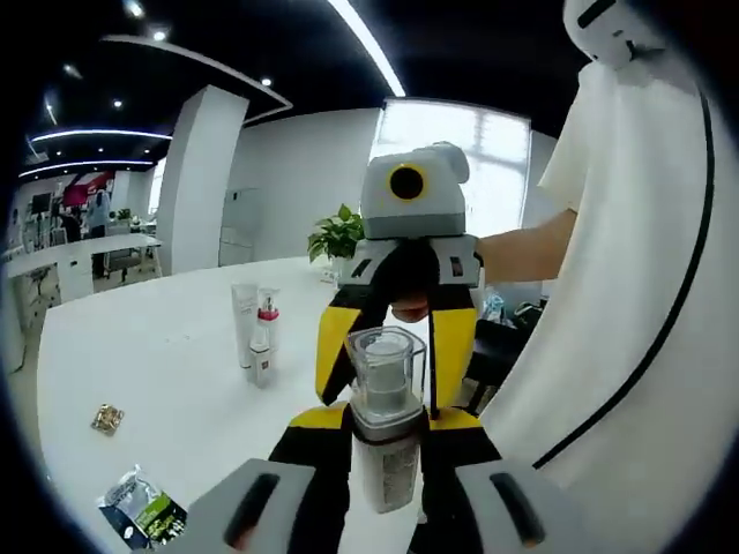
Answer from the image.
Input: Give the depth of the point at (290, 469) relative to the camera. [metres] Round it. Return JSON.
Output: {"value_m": 0.06}
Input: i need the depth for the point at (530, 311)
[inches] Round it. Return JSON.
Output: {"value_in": 58}
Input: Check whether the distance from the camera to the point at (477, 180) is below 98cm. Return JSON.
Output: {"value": false}
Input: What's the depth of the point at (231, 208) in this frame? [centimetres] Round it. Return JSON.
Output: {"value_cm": 293}
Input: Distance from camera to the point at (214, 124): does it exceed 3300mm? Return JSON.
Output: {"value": false}
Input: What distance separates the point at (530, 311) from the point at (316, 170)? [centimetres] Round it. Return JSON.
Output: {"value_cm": 270}
